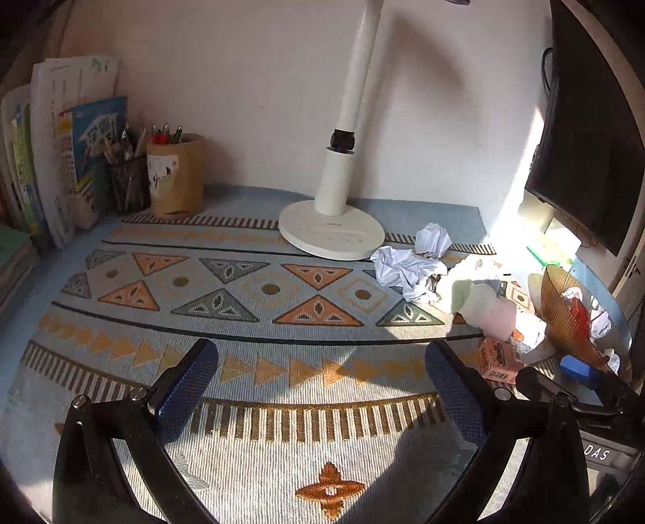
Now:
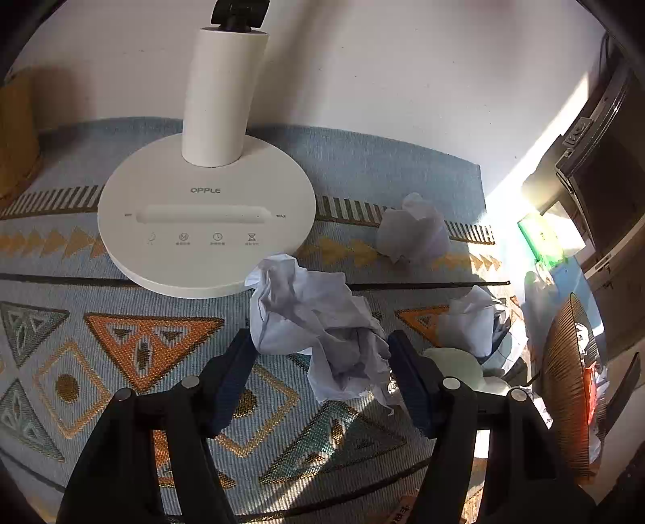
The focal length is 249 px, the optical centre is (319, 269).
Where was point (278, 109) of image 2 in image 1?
[356, 189]
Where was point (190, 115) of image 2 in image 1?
[321, 191]
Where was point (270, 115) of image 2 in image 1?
[351, 193]
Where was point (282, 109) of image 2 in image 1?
[356, 190]
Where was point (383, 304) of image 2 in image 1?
hidden
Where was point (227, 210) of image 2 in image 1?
[347, 231]
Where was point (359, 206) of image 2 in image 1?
[405, 237]
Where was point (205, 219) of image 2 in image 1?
[338, 234]
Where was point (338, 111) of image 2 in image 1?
[387, 188]
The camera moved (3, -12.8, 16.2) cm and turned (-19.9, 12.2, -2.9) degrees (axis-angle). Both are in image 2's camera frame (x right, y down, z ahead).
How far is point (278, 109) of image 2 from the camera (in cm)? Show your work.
Match in image 1: (356, 189)
Lens distortion: too large to triangulate
Depth ~ 19.8 cm
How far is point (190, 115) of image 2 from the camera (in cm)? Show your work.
Match in image 1: (321, 191)
Lens distortion: too large to triangulate
Depth ~ 12.3 cm
